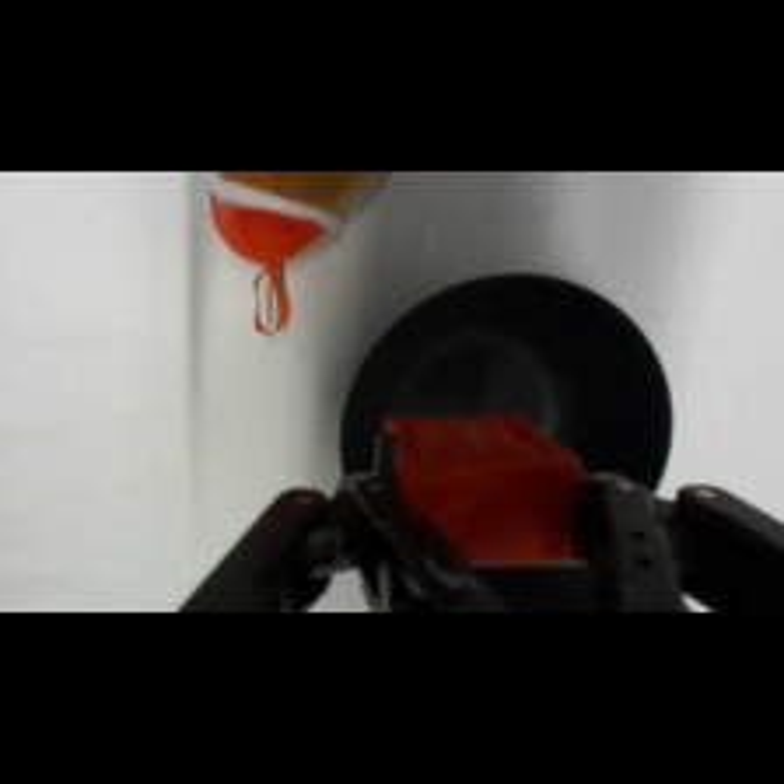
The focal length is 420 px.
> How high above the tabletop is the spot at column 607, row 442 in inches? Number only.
1.5
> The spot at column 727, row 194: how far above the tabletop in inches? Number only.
0.0
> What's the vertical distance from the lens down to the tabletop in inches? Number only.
10.6
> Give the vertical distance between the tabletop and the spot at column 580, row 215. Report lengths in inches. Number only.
0.0
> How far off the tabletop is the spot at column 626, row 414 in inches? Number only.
1.8
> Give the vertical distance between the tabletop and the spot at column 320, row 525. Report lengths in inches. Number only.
6.7
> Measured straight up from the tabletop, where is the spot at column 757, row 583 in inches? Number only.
7.3
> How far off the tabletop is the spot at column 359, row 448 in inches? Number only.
1.8
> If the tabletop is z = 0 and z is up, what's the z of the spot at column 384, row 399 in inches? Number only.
0.9
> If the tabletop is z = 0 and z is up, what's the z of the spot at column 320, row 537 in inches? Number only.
6.8
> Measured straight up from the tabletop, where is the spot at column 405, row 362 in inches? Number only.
0.7
